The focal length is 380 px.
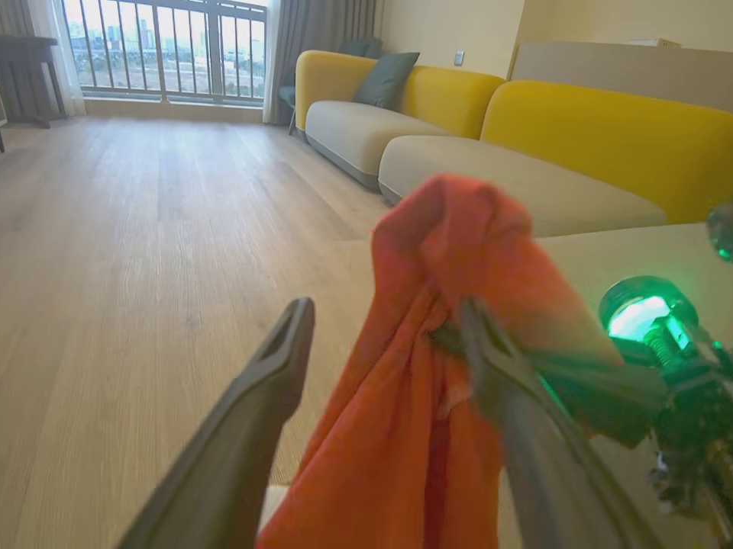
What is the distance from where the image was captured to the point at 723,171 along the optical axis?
1.271m

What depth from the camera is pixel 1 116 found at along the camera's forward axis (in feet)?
6.508

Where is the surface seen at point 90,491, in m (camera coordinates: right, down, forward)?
(-0.437, 0.345, 0.614)

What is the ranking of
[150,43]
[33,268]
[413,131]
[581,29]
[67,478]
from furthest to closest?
[150,43]
[581,29]
[413,131]
[33,268]
[67,478]

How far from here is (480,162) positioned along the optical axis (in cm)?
142.6

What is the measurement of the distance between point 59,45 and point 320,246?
125.04 inches

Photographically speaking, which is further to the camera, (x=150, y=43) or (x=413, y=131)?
(x=150, y=43)

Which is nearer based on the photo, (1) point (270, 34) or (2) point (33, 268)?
(2) point (33, 268)

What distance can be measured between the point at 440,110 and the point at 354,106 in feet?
2.062

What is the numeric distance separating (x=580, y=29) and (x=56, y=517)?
341.5cm

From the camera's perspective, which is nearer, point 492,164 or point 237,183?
point 492,164

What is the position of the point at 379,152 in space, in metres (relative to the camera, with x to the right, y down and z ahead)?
(0.071, -0.669, 2.022)

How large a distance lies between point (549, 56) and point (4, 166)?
304.4 cm

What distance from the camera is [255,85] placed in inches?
158.32

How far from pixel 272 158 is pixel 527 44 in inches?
72.98

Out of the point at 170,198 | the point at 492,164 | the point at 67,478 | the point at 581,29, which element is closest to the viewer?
the point at 67,478

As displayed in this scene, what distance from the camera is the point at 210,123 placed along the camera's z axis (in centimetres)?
346.4

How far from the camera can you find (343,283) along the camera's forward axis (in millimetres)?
1246

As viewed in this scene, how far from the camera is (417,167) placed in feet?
5.349

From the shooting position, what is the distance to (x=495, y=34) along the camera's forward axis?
2432mm

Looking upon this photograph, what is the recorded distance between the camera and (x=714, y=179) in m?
1.275

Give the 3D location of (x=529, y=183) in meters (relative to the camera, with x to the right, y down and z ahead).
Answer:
(0.558, -0.314, 1.228)

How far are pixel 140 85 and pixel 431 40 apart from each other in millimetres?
2724
